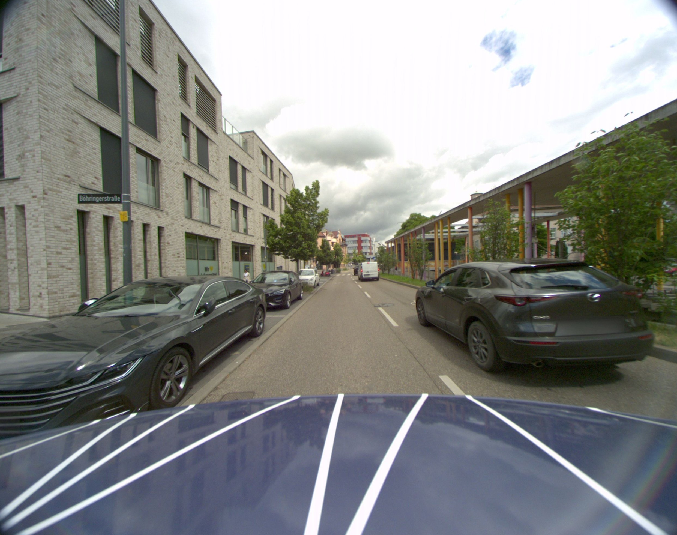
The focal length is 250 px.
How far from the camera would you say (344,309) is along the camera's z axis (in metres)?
9.73

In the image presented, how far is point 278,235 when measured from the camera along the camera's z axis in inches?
623

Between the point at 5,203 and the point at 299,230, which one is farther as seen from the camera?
the point at 299,230

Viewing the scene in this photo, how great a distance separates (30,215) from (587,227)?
577 inches

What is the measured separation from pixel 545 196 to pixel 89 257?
23.3 m

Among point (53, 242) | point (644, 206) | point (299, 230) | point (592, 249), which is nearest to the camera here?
point (644, 206)

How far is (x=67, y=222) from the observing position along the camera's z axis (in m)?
8.29

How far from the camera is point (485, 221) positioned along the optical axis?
879 cm

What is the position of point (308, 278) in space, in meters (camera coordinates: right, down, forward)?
(-2.34, 0.83, 18.81)

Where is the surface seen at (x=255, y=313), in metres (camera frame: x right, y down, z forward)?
(-1.80, 0.99, 5.34)

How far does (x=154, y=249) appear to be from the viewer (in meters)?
11.8

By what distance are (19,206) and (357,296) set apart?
39.4ft

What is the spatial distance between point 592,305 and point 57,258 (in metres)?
12.6

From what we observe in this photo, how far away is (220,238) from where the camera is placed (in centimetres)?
1796

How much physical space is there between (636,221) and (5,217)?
1621cm

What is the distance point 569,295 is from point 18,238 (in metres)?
13.6

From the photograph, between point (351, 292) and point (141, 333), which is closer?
point (141, 333)

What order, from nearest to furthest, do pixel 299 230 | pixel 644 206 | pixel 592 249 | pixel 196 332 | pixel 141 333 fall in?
pixel 141 333
pixel 196 332
pixel 644 206
pixel 592 249
pixel 299 230

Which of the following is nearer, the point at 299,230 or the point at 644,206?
the point at 644,206

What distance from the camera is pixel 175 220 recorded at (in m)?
13.4

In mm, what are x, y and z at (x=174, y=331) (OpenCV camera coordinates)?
(-2049, 789, 3104)

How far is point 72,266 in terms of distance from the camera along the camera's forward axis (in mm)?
8353

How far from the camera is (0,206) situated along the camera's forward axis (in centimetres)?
793
